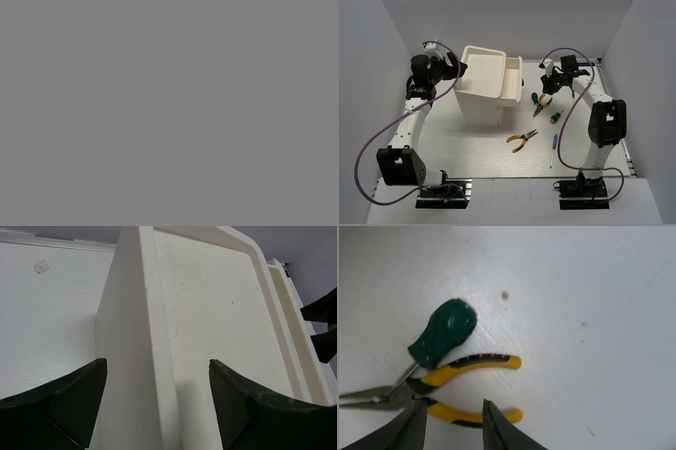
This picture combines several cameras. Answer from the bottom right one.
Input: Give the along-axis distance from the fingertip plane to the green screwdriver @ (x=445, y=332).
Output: About 83 mm
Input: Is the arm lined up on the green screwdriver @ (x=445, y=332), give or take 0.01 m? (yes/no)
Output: No
